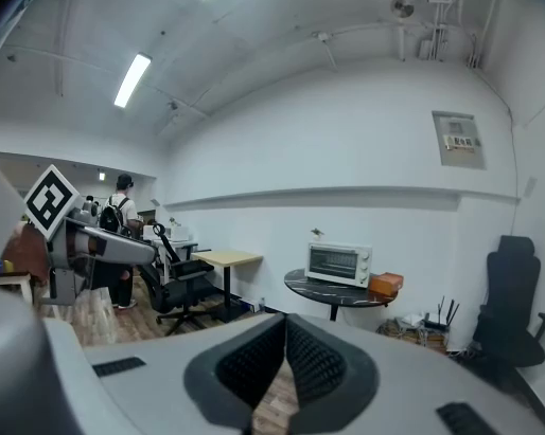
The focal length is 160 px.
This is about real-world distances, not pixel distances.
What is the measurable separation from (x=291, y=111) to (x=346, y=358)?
215.2 cm

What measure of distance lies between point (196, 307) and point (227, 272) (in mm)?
669

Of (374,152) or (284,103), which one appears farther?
(284,103)

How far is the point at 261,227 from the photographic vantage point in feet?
6.421

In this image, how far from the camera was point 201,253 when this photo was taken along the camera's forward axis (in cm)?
179.4

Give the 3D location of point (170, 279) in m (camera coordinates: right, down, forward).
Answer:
(-1.750, 1.008, 2.363)

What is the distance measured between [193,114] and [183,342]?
3719 mm

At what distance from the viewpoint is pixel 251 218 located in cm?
205.3

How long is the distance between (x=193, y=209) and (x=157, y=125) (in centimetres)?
230.3

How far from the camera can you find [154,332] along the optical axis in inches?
45.47

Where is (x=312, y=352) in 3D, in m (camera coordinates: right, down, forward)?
(0.020, 0.072, 0.066)

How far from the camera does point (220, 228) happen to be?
2.388 meters

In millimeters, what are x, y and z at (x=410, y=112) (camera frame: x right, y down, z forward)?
(1220, -1010, 1027)

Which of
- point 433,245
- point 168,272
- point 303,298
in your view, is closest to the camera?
point 433,245

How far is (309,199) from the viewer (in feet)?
5.418

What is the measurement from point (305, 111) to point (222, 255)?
189.3 centimetres

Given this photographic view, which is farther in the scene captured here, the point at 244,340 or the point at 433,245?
the point at 433,245

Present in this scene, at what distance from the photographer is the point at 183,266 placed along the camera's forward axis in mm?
1703

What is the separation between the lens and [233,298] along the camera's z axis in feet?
6.793

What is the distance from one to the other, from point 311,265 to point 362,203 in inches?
31.48

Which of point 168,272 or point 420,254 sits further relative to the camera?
point 168,272

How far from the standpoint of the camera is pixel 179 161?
3182 millimetres

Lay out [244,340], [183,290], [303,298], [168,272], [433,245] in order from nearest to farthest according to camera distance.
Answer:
[244,340] → [433,245] → [183,290] → [303,298] → [168,272]
